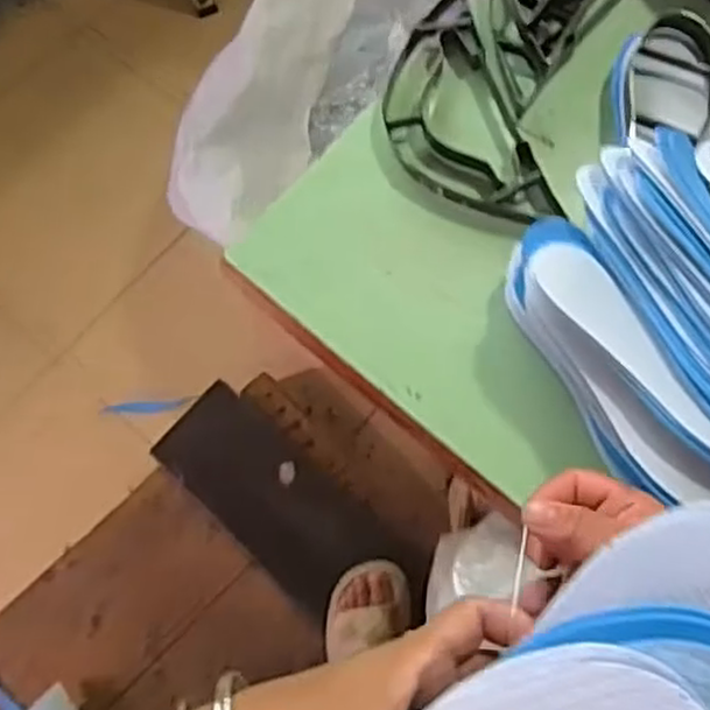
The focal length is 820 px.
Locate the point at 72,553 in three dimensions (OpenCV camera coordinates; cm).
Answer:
(-40.8, 28.1, 137.4)

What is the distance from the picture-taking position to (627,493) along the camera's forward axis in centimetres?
43.2

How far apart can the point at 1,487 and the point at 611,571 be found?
1.341 meters

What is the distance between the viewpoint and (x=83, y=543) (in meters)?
1.377

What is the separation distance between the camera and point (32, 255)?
1638mm

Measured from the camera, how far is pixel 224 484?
4.464ft

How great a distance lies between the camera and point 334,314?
2.454 feet

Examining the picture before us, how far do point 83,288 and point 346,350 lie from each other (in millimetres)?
998

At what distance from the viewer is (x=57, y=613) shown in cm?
134.4

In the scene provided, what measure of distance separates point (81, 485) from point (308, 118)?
2.446 feet

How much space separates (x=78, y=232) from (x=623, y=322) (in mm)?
1273

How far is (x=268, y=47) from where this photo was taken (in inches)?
42.71

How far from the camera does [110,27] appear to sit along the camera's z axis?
1.735 metres

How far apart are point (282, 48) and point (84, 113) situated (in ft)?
2.495

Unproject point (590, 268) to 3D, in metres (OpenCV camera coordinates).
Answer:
(0.184, -0.068, 0.612)

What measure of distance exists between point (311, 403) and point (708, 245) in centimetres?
96.7

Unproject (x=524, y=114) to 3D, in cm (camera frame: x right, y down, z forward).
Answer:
(16.5, -23.5, 75.8)

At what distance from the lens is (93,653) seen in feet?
4.354
